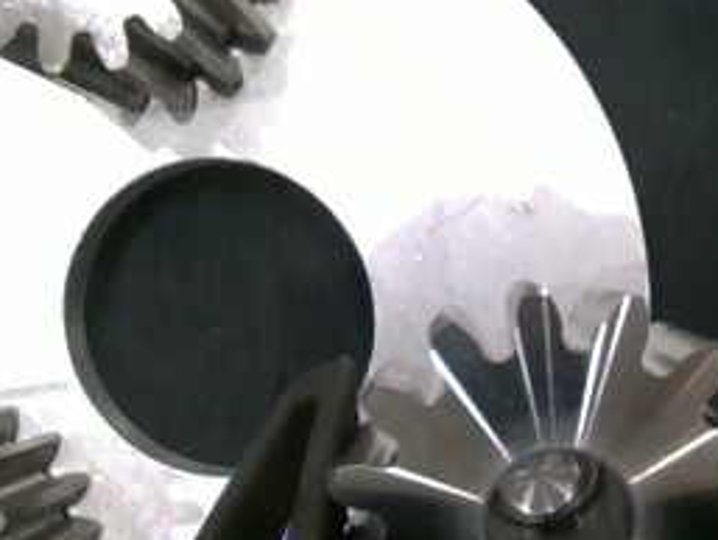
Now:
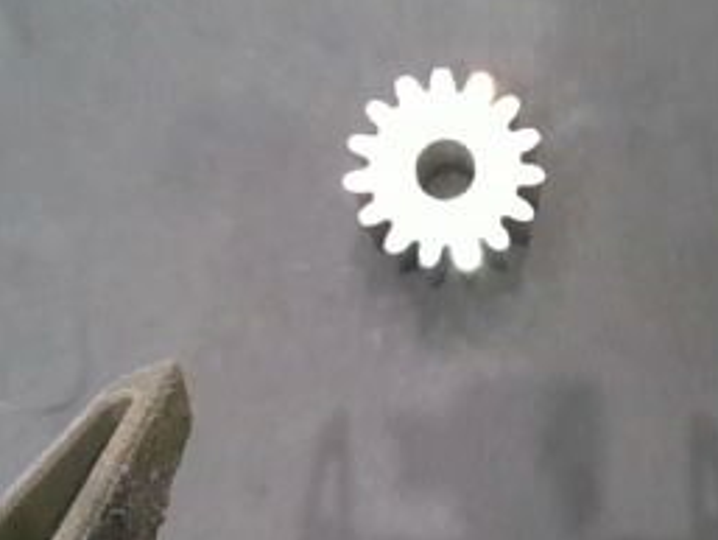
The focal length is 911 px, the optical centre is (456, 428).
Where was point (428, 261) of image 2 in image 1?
out of view
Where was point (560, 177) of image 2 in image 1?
out of view
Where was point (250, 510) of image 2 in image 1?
out of view
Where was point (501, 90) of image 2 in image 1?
out of view
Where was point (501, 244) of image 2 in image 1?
out of view
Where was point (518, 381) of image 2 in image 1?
out of view
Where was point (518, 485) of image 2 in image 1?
out of view
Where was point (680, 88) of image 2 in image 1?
out of view
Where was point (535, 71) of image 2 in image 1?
out of view
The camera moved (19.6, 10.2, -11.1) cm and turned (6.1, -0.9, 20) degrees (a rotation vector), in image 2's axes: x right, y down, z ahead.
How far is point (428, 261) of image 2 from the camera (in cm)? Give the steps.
Same point in image 1: out of view, so can't triangulate
Depth by eye: about 23.1 cm
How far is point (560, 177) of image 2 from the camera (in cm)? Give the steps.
Same point in image 1: out of view, so can't triangulate
Depth by eye: about 25.8 cm
